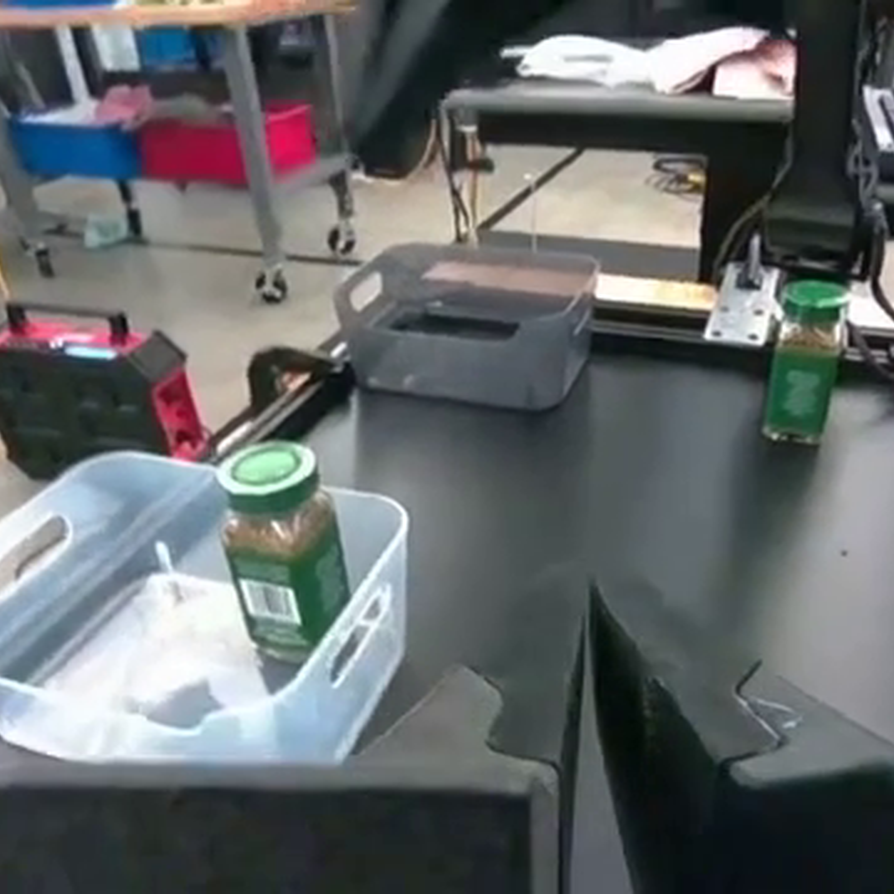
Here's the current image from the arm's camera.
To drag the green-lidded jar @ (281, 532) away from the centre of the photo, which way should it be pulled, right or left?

left

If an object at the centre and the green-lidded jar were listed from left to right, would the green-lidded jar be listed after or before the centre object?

before

